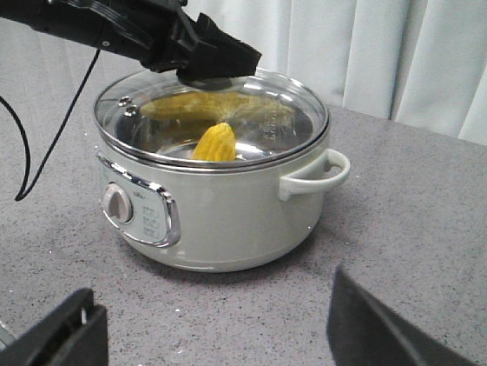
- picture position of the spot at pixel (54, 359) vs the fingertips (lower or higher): lower
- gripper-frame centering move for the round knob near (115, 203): left by 3.6 inches, then down by 3.0 inches
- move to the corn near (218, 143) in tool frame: right by 0.3 inches, then down by 1.5 inches, then forward by 14.8 inches
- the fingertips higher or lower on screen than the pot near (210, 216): lower
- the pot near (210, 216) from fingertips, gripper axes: left by 0.1 inches, then down by 2.9 inches, then forward by 9.6 inches
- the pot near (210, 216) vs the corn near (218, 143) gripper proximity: the pot
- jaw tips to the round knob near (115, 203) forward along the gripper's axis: 11.0 inches
